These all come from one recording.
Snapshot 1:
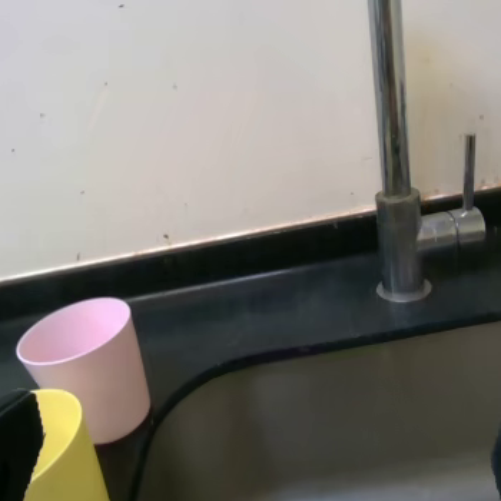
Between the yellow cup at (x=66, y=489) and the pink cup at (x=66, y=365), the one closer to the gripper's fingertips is the yellow cup.
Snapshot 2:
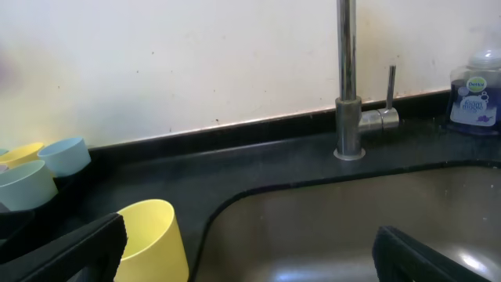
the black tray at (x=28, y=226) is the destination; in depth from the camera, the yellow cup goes farther
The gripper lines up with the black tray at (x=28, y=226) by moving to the left.
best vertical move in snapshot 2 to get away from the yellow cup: up
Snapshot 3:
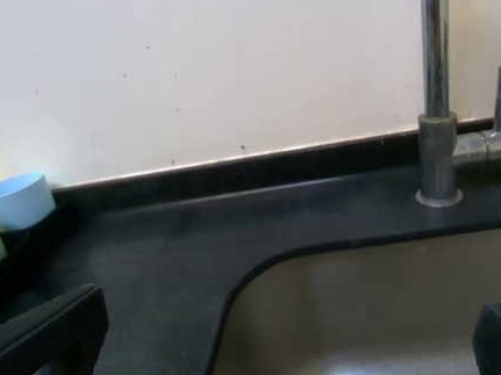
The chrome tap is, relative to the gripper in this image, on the right.
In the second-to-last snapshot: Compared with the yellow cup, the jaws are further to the right in the image.
